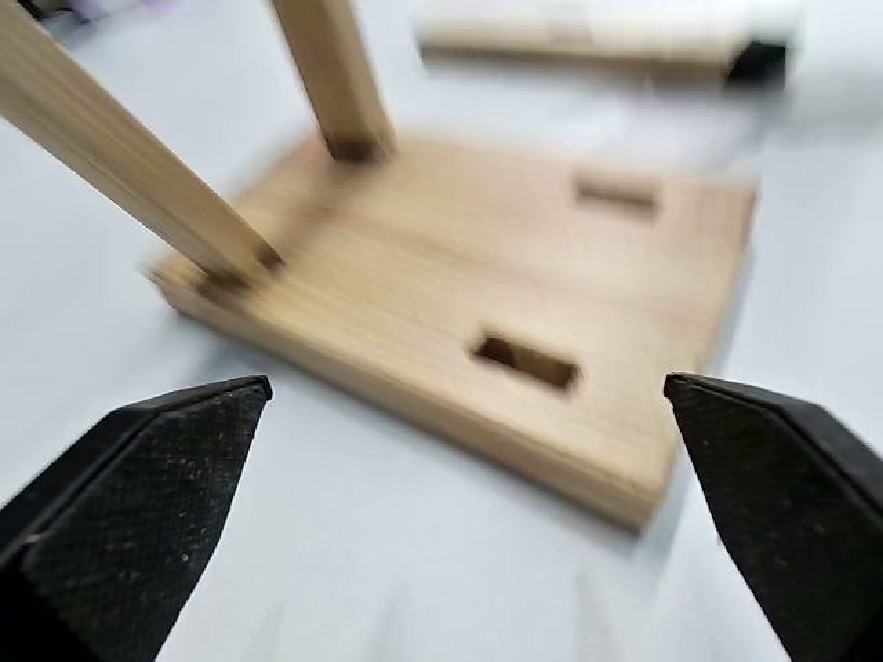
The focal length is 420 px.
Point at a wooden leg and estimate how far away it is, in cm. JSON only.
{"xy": [50, 97], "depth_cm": 11.5}
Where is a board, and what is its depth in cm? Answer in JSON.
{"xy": [511, 297], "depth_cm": 17.1}
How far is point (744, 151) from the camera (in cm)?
24.1
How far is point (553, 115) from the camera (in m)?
0.292
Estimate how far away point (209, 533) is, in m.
0.075
